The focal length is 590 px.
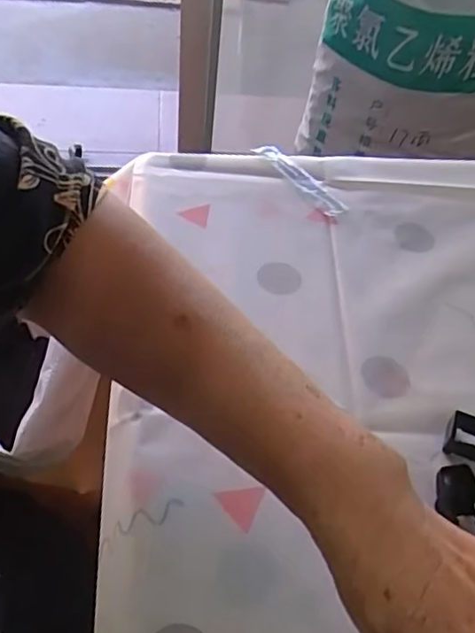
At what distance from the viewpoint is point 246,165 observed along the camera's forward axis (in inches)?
19.68

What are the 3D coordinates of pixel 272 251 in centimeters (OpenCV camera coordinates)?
(2.6, -4.9, 44.1)

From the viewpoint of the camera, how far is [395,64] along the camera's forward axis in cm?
88.2

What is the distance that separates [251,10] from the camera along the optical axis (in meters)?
2.124

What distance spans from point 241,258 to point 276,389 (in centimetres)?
19.2

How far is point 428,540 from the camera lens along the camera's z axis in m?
0.243

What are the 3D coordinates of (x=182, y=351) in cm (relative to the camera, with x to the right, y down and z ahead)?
(-2.6, 1.6, 26.9)

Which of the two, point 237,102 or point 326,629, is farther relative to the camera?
point 237,102

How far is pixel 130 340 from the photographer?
28.5 centimetres

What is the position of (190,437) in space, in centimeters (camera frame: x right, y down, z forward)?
(-2.7, 7.1, 34.2)

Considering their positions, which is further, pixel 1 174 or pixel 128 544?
pixel 128 544

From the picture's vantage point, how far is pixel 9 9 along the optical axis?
6.110ft

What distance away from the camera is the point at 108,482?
1.111ft

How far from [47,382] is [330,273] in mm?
223

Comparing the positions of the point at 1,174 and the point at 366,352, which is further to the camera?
the point at 366,352

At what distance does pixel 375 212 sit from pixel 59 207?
0.942 feet

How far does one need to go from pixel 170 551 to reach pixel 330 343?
0.171 m

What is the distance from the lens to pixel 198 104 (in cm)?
156.1

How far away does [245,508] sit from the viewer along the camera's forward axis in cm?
31.8

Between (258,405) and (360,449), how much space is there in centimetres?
4.8

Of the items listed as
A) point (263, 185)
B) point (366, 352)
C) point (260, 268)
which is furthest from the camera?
point (263, 185)

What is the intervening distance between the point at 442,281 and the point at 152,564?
0.932 feet

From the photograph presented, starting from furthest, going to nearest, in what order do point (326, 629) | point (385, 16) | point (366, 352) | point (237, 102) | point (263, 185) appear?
1. point (237, 102)
2. point (385, 16)
3. point (263, 185)
4. point (366, 352)
5. point (326, 629)
